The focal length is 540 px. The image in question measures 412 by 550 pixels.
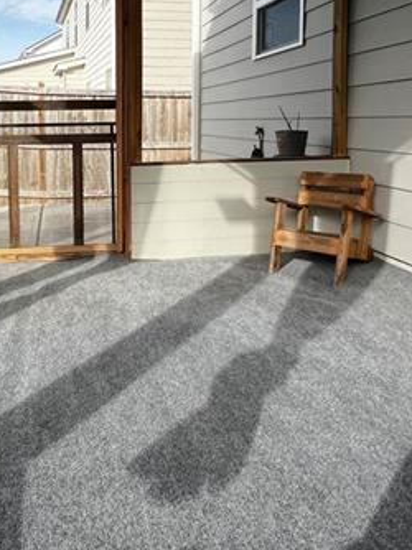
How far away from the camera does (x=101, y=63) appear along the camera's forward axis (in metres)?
3.10

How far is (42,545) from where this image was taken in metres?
1.24

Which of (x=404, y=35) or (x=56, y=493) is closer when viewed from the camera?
(x=56, y=493)

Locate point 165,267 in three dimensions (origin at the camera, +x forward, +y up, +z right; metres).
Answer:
(3.25, 0.07, -0.25)

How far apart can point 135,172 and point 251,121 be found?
204 cm

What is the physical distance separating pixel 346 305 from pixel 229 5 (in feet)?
12.1

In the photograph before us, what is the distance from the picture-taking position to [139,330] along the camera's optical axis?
237 centimetres

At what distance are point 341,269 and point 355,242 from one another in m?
0.32

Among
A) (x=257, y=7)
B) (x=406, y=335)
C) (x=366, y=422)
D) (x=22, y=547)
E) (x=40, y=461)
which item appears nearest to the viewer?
(x=22, y=547)

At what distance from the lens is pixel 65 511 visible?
1.34 metres

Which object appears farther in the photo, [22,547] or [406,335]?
[406,335]

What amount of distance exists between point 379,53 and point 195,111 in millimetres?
2205

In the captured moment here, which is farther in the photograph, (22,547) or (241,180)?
(241,180)

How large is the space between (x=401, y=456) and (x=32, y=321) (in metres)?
1.48

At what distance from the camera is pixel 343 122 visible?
3.55 metres

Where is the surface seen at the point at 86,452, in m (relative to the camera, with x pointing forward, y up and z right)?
(1.56, -0.46, -0.34)

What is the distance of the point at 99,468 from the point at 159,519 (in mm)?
225

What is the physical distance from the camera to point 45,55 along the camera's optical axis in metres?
3.02

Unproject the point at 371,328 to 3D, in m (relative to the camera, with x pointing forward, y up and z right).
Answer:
(2.50, -0.18, 0.66)

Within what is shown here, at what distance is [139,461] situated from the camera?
1.53 metres

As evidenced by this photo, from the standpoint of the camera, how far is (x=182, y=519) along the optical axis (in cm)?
136

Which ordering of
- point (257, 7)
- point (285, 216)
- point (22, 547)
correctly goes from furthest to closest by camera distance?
point (257, 7)
point (285, 216)
point (22, 547)

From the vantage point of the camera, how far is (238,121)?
203 inches
